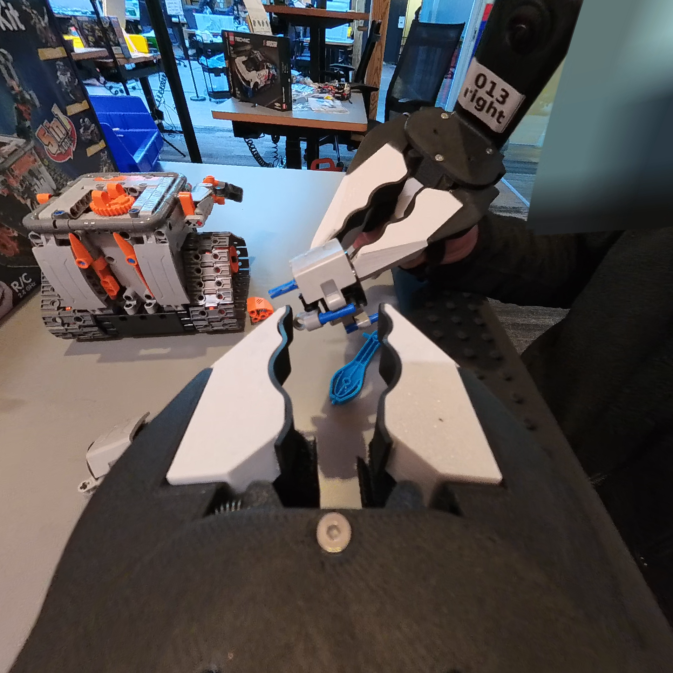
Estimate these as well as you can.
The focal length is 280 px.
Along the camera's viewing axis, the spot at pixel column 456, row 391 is 0.08m out.
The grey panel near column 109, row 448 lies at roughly 0.16m from the camera.
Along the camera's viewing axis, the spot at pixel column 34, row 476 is 0.19m out.
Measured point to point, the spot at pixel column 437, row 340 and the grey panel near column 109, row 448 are 0.25m apart.
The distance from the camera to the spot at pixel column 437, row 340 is 0.26m.
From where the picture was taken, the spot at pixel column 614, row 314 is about 0.22m away.
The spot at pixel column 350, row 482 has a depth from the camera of 0.20m.
